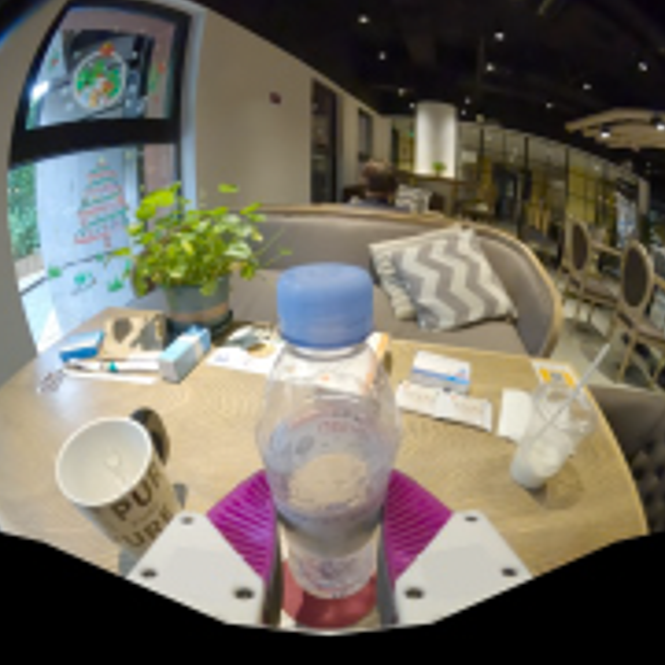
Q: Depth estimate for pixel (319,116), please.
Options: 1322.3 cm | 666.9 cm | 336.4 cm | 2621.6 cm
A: 336.4 cm
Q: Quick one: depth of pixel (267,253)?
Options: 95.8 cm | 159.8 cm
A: 159.8 cm
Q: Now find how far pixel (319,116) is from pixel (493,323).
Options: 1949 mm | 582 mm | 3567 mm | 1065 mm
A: 3567 mm
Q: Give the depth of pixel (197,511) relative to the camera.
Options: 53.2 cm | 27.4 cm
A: 27.4 cm
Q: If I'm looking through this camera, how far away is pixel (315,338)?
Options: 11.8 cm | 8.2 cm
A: 8.2 cm
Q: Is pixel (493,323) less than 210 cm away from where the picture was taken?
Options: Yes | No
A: Yes
